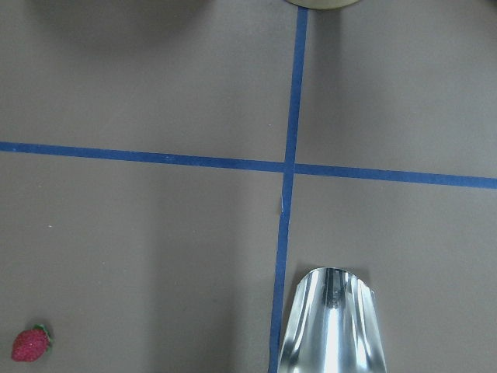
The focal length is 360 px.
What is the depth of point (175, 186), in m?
0.361
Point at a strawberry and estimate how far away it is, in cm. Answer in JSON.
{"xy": [32, 343], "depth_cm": 34.8}
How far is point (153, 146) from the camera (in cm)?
36.3
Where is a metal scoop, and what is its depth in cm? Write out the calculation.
Location: (331, 336)
Edge pixels: (289, 320), (376, 320)
Size in pixels = 376 - 289 = 87 px
Real size ≈ 8.0 cm
Depth = focal length * real size / size in pixels = 360 * 8.0 / 87 = 33.1 cm
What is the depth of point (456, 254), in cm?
34.0
